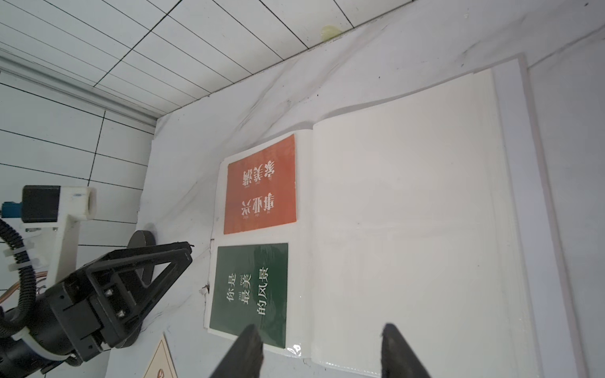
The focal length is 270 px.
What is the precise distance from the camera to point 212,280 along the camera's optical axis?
416 millimetres

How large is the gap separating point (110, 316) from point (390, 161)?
0.933 ft

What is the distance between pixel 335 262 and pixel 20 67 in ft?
2.328

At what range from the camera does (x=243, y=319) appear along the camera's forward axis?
1.141ft

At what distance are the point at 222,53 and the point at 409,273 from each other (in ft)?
1.360

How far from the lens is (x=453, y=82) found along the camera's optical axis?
9.34 inches

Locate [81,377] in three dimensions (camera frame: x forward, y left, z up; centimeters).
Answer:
(61.8, 47.8, -38.2)

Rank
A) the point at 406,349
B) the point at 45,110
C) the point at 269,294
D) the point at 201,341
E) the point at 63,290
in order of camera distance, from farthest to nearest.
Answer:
the point at 45,110
the point at 201,341
the point at 269,294
the point at 63,290
the point at 406,349

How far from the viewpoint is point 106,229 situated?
2.175 feet

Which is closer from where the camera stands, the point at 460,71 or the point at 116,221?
the point at 460,71

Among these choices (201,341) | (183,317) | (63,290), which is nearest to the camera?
(63,290)

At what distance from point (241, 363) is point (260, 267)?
0.888 ft

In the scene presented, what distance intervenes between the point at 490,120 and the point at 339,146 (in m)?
0.148

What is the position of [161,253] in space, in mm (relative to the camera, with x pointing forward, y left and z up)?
(274, 138, -59)

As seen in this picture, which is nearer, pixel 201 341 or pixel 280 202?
pixel 280 202

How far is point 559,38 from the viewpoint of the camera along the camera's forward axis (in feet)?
0.622

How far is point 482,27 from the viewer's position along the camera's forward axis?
22.9cm

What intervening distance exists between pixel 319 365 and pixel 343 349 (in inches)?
1.35

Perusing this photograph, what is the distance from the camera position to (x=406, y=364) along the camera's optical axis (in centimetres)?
7.2

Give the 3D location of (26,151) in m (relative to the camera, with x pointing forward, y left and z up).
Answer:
(0.575, 0.554, 0.071)

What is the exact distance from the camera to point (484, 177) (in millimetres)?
206

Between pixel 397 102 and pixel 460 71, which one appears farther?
pixel 397 102

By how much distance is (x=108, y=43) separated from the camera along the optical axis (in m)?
0.471
